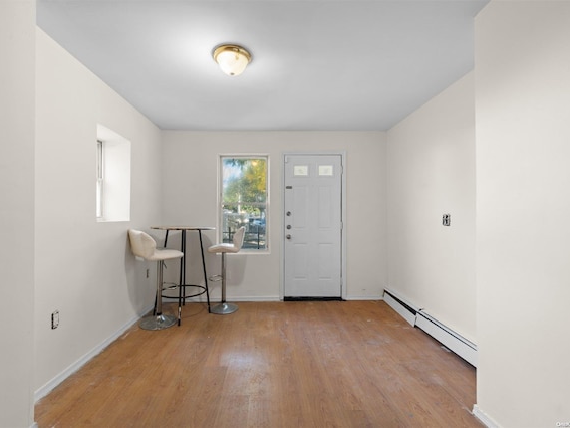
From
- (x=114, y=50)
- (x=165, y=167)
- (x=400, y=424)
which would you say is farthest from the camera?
(x=165, y=167)

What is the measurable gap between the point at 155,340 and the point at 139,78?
2.46 m

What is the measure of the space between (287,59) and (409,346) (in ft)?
9.09

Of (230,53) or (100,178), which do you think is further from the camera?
(100,178)

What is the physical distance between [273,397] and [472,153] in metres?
2.46

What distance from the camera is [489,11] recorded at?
1635 millimetres

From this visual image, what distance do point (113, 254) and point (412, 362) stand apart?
2.90m

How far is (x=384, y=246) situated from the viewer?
165 inches

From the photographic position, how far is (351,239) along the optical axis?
13.6 ft

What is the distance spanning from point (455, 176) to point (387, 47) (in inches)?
52.1

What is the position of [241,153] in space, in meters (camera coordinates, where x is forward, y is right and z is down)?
(4.01, -0.64, -0.88)

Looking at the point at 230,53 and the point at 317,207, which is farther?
the point at 317,207

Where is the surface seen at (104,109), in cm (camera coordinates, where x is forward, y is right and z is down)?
(249, -167, -97)

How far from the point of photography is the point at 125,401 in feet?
5.85

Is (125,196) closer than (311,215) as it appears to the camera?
Yes

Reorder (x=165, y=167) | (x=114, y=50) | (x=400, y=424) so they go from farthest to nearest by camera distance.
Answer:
(x=165, y=167), (x=114, y=50), (x=400, y=424)

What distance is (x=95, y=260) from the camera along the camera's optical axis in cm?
237

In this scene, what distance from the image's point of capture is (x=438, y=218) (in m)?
2.93

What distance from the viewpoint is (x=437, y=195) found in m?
2.94

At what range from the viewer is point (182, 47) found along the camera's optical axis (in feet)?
6.41

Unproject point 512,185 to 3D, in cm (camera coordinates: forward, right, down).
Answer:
(150, 117, -15)

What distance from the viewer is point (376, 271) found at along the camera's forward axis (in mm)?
4163

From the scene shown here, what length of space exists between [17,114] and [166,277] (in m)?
3.15
